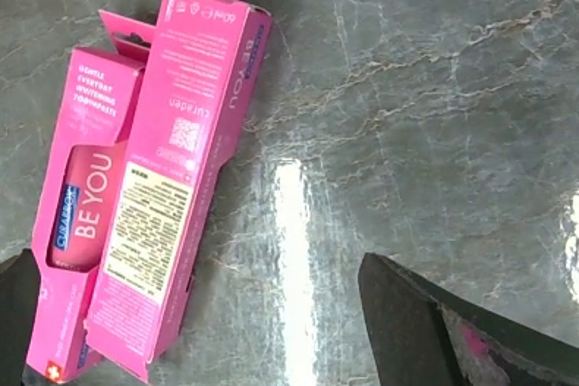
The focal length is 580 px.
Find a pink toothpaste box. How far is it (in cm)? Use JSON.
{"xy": [210, 40], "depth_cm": 22.1}
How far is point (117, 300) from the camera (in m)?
0.258
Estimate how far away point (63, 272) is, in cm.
27.0
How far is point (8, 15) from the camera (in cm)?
31.4
